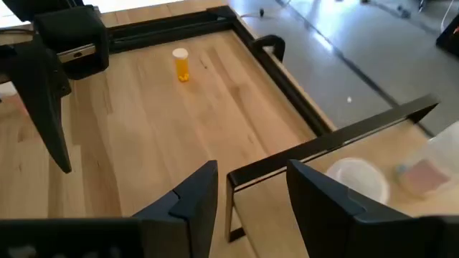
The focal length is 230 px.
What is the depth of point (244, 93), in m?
0.444
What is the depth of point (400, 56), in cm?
199.4
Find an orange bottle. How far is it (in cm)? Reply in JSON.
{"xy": [181, 64], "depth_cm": 42.5}
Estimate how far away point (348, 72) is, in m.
1.849
